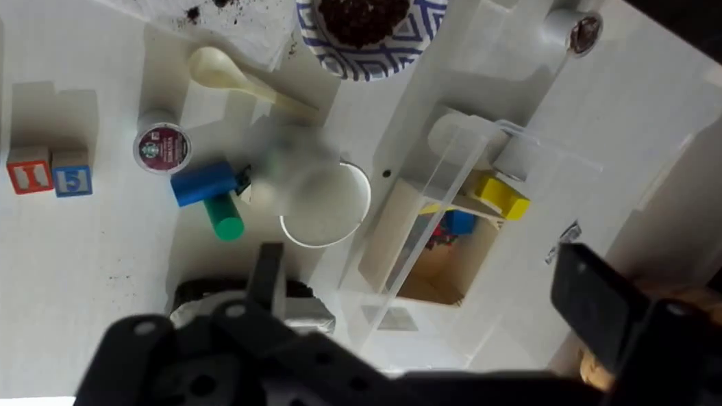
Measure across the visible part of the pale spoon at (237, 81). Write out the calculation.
True span ≈ 13.2 cm
Edge pixels: (189, 57), (309, 116)
Span in pixels = √((309 − 189)² + (116 − 57)²) = 134 px
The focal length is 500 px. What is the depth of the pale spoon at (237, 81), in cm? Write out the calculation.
Depth = focal length × true span ÷ span in pixels = 500 × 13.2 ÷ 134 = 49.3 cm
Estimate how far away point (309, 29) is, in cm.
43.9
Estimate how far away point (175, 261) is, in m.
0.56
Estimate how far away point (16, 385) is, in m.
0.57
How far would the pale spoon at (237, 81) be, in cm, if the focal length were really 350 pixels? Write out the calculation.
Depth = focal length × true span ÷ span in pixels = 350 × 13.2 ÷ 134 = 34.5 cm
